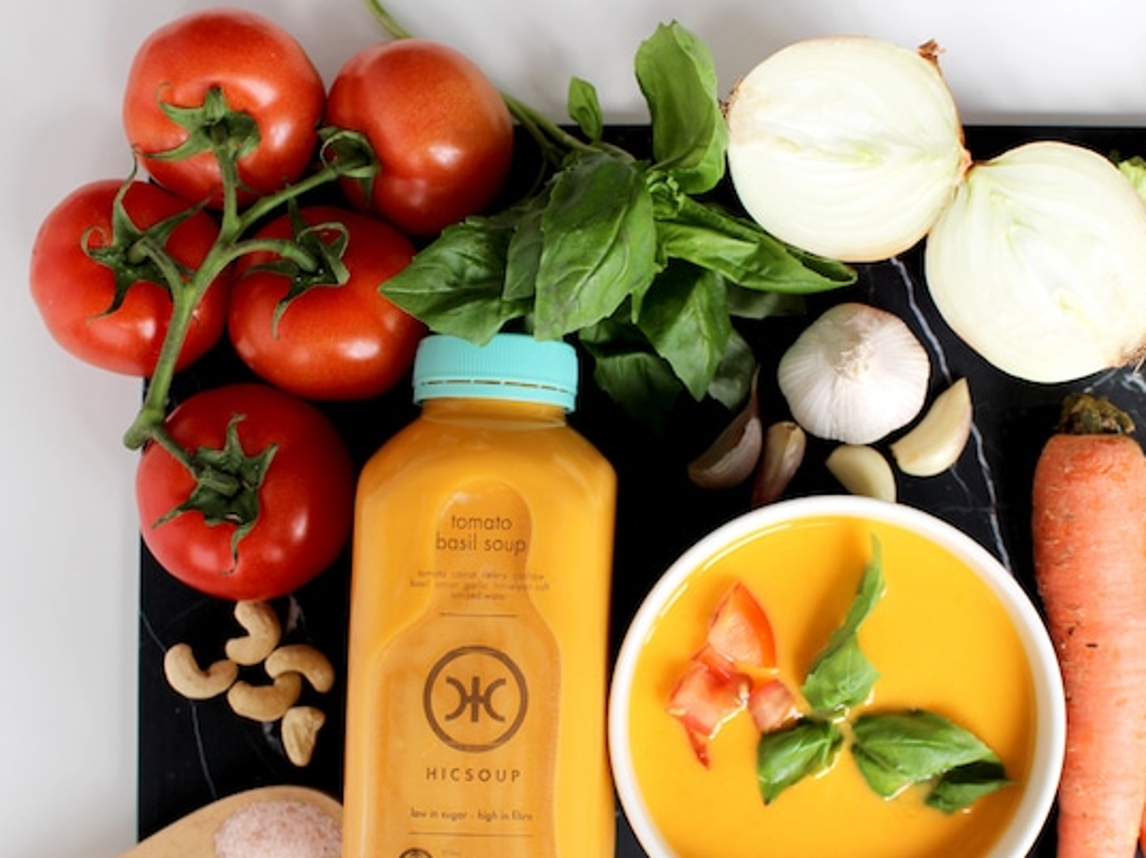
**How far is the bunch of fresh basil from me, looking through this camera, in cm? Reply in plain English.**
Looks like 49.9 centimeters.

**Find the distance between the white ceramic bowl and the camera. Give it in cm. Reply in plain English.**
Its depth is about 53.7 centimeters.

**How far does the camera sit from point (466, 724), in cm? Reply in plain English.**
Approximately 51.3 centimeters.

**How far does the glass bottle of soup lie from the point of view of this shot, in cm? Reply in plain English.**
About 51.2 centimeters.

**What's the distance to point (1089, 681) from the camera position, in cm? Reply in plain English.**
It's about 57.9 centimeters away.

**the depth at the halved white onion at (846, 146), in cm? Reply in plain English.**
53.3 centimeters from the camera.

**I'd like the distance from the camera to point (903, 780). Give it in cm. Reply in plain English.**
Around 51.8 centimeters.

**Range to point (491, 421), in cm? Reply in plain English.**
It's 52.2 centimeters away.

